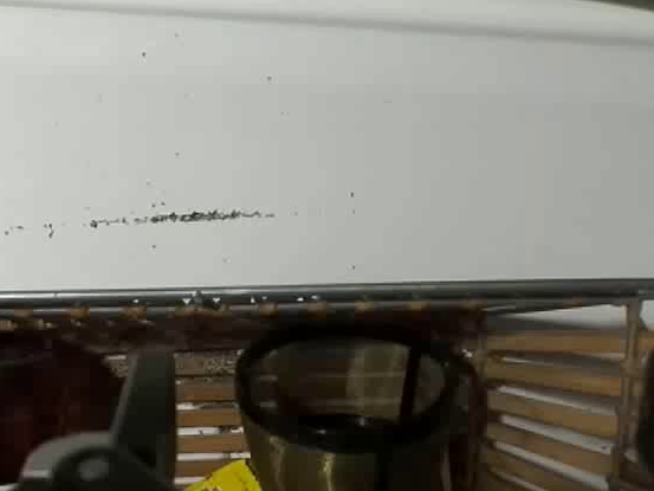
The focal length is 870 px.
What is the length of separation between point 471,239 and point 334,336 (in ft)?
0.25

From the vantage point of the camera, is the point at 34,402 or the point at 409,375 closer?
the point at 34,402

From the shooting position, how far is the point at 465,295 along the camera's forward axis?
31.3 cm

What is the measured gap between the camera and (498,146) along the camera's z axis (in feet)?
1.28

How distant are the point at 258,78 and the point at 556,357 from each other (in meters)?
0.17

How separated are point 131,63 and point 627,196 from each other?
22.7 cm

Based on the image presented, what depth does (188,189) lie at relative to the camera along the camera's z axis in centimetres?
37.9

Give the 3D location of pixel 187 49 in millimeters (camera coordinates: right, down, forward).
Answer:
(-59, -83, 366)

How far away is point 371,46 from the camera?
1.232 feet

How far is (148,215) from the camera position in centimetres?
37.9

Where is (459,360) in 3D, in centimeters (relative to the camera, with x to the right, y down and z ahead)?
(5.7, 5.0, 38.1)

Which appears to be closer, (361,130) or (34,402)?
(34,402)

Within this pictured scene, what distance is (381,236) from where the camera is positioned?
394 millimetres

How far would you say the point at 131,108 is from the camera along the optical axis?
0.37 meters

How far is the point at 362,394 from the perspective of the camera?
0.38m

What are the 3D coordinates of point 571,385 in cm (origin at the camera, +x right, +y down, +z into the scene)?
(9.8, 5.7, 36.0)

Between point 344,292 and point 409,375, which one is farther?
point 409,375

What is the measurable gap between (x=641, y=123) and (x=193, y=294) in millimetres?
221

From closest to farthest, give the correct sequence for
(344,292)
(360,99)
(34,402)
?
(344,292), (34,402), (360,99)

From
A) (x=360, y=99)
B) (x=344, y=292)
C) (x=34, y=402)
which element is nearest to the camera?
(x=344, y=292)

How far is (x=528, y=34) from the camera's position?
1.255ft

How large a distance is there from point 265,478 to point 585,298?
14.1cm

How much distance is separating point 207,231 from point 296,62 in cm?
8.3
